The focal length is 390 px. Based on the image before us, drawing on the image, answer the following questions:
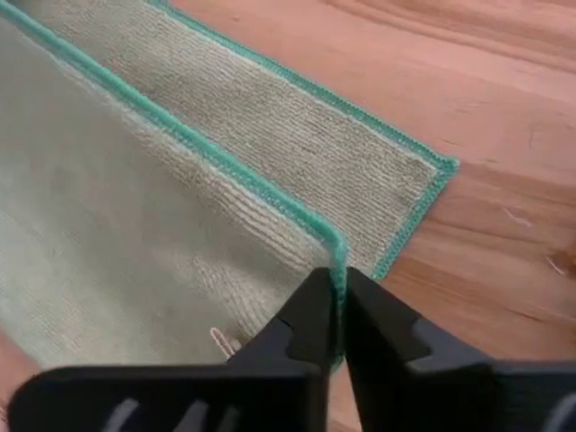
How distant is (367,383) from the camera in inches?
2.99

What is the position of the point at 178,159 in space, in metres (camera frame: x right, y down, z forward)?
(-0.055, -0.029, 0.199)

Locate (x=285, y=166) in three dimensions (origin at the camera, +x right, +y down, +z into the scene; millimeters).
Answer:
(-1, -25, 197)

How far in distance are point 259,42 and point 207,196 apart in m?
0.084

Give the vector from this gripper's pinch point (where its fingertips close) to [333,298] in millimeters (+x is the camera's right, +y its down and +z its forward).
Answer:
(-4, -1, -24)

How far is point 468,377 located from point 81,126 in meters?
0.231

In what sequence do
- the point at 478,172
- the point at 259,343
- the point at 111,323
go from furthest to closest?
the point at 111,323 > the point at 478,172 > the point at 259,343

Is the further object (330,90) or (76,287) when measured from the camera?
(76,287)

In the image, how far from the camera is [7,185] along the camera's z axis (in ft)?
0.764

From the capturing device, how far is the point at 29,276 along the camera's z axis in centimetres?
22.9

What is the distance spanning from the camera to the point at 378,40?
18.6 centimetres

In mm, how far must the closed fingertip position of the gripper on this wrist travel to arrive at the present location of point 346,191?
88

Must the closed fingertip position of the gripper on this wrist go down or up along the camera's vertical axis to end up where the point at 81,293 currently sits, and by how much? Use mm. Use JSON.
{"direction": "down", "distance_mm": 24}

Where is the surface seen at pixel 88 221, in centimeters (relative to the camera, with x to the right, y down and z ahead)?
(-11.1, 0.3, 21.8)

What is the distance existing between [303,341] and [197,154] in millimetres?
152

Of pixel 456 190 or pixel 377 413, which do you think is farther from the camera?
pixel 456 190

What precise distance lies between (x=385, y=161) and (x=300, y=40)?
0.246ft

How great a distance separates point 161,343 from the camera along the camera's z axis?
0.668 feet

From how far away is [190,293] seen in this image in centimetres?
19.8

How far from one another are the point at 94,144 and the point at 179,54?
0.221 ft

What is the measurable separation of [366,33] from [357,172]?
0.223 feet

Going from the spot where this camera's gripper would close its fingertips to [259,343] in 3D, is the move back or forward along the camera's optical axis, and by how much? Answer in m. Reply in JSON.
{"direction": "back", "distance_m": 0.045}

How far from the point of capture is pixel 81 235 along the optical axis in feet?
0.721

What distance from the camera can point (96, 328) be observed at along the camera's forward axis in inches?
8.52

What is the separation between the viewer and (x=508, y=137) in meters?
0.172

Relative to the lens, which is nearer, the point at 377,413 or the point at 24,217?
the point at 377,413

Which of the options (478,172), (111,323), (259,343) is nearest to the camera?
(259,343)
